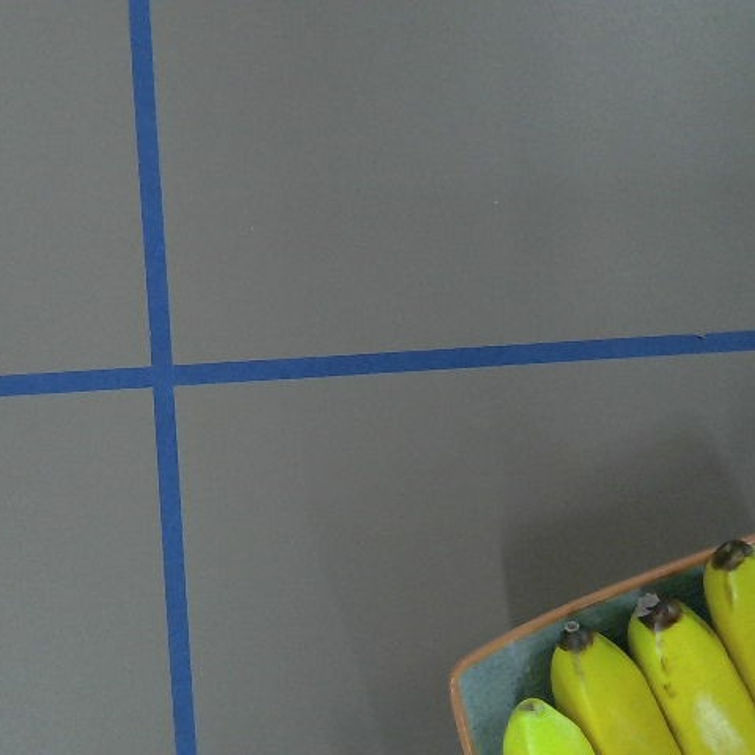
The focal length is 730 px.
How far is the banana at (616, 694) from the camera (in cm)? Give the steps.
Actual span: about 3.2 cm
Edges: (581, 726), (641, 673)
Span in the image = sqrt((641 - 581)^2 + (726 - 673)^2) = 80 px
Distance = focal length * actual span / span in the image = 730 * 3.2 / 80 = 29.2 cm
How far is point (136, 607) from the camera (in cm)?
35.5
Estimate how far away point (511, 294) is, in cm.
36.1
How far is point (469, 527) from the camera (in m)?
0.362
